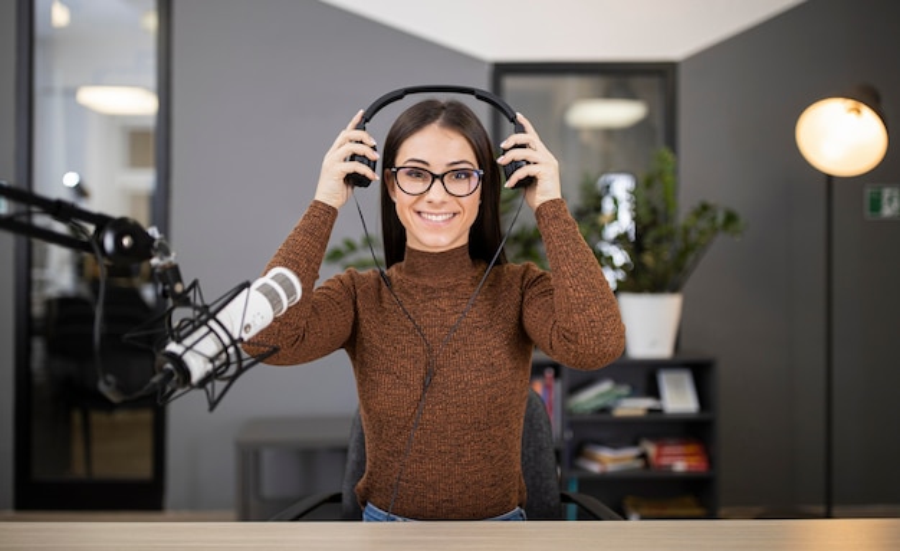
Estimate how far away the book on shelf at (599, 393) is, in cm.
317.6
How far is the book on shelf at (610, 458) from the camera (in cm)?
320.1
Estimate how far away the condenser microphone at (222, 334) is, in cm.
72.6
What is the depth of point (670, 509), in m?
3.277
